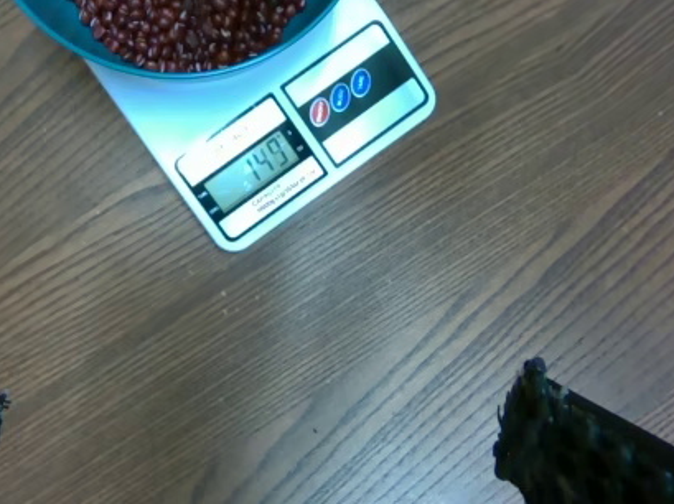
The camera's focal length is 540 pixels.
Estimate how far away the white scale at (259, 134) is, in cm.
30.6
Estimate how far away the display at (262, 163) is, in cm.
30.4
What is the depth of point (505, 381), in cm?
31.8
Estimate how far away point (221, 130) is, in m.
0.30
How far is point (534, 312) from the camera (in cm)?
31.9
